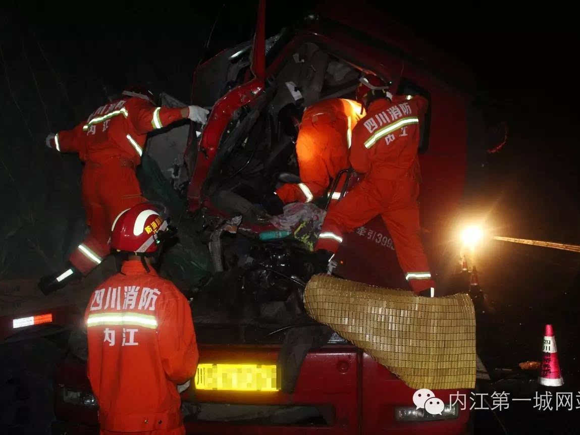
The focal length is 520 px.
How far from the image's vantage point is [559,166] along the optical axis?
17402 mm

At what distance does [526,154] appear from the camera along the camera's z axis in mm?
18642

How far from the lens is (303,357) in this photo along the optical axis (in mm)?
2626

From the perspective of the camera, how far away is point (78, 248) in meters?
4.54

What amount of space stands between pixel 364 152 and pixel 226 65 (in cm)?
173

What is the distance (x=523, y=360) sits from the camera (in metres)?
4.76

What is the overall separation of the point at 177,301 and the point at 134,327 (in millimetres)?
229

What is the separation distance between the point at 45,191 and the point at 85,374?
6.98ft

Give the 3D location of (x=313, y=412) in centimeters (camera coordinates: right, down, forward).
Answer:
(13, 103, 276)

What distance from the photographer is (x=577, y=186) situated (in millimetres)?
15469

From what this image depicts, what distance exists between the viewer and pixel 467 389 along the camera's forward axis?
2529mm

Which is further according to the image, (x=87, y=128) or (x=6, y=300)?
(x=87, y=128)

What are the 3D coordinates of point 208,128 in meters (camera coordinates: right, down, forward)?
(-0.67, -0.73, 4.31)

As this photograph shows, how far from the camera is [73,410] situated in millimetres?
2876

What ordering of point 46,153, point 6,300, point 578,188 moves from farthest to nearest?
1. point 578,188
2. point 46,153
3. point 6,300

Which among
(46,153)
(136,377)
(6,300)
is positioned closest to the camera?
(136,377)

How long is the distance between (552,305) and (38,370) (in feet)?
19.9

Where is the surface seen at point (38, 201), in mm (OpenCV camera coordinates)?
(-2070, -135, 4328)

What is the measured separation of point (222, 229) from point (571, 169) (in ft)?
52.1

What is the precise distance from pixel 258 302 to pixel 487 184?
2201 millimetres

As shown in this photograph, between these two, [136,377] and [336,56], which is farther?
[336,56]

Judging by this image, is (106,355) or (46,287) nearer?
(106,355)

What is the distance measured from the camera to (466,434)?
261 centimetres
